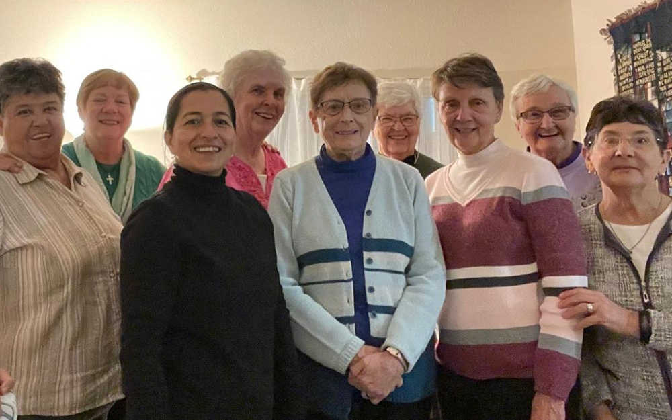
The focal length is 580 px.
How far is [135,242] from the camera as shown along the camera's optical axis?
1.14m

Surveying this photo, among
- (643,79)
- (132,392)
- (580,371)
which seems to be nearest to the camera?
(132,392)

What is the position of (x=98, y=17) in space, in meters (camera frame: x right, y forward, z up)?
(-1.45, 3.52, 1.18)

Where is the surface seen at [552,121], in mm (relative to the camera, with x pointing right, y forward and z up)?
(798, 2123, 326)

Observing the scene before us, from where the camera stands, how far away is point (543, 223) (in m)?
1.45

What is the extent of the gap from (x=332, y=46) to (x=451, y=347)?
253 centimetres

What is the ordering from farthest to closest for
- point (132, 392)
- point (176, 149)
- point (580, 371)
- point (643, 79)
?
point (643, 79) → point (580, 371) → point (176, 149) → point (132, 392)

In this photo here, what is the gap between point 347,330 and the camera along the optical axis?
1.37 meters

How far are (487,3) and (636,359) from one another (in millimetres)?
2815

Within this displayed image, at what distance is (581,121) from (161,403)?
316 centimetres

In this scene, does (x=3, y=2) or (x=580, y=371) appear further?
(x=3, y=2)

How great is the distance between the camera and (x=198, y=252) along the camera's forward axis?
1.19m

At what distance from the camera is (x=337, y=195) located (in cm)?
150

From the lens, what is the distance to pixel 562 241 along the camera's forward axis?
1.44 meters

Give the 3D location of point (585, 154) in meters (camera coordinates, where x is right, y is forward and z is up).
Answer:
(0.73, 1.70, 0.16)

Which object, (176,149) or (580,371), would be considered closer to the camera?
(176,149)

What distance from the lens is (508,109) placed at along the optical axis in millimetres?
3713

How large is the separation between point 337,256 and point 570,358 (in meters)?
0.62

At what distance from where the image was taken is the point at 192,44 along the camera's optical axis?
140 inches

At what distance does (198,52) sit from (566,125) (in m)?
2.33

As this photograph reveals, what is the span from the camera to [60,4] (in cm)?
351

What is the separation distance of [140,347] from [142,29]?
291 centimetres
